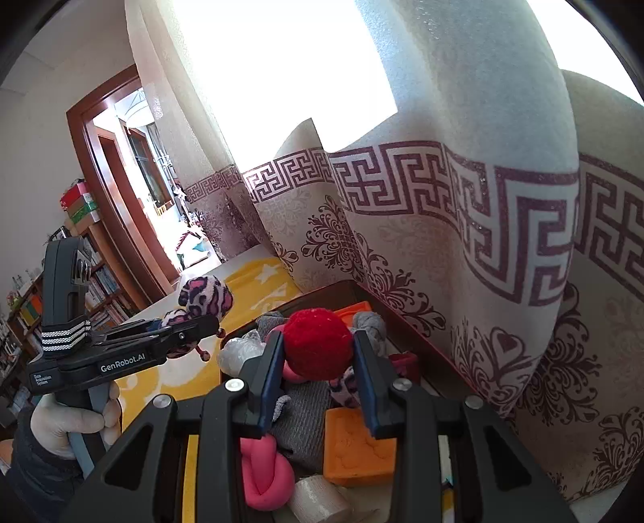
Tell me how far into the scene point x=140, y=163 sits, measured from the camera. The camera sees point x=140, y=163 at a depth of 118.1 inches.
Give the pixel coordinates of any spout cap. I'd need a view that shows the spout cap, and this one doesn't.
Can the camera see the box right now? yep
